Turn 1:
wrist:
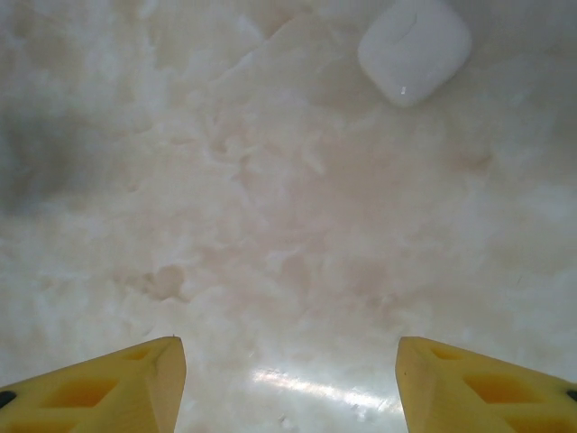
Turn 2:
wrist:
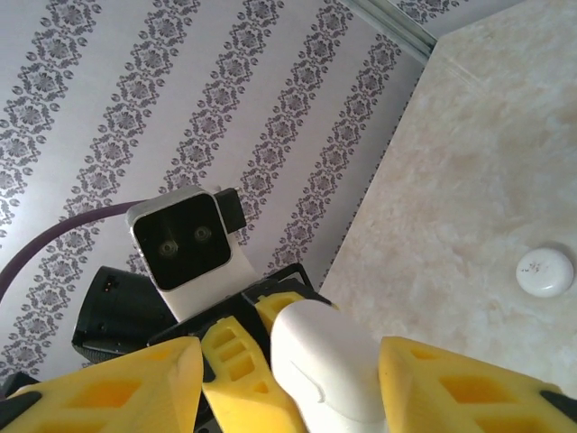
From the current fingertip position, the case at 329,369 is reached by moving 1.0 cm to the right, 0.5 cm down and 0.0 cm back.
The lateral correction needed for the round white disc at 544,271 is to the right.
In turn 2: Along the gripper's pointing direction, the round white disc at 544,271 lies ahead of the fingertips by 21.7 cm.
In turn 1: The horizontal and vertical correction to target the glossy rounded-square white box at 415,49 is 5.8 cm to the right and 7.2 cm up.
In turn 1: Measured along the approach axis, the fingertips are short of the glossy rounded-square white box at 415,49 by 11.1 cm.
